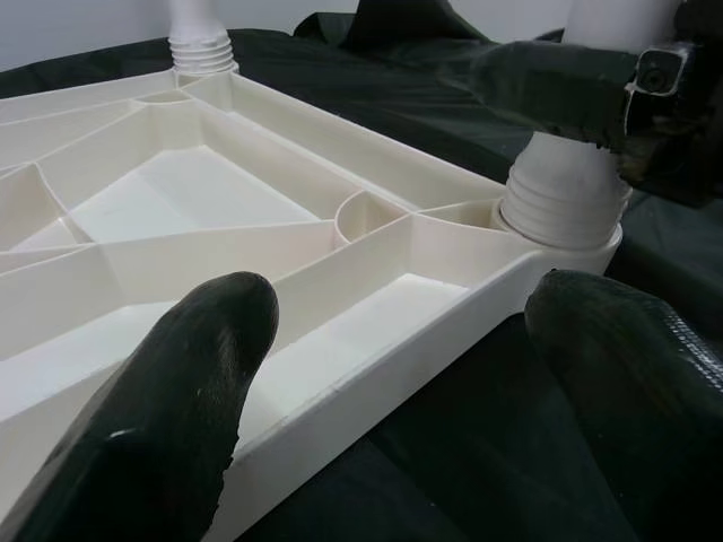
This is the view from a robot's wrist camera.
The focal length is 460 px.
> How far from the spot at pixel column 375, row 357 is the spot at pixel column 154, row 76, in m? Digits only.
0.295
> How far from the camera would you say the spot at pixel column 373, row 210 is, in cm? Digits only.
18.5
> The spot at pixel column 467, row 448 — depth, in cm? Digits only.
13.8
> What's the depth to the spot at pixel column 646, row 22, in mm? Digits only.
114
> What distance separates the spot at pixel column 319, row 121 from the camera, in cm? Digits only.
26.4
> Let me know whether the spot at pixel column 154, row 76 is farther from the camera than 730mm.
no
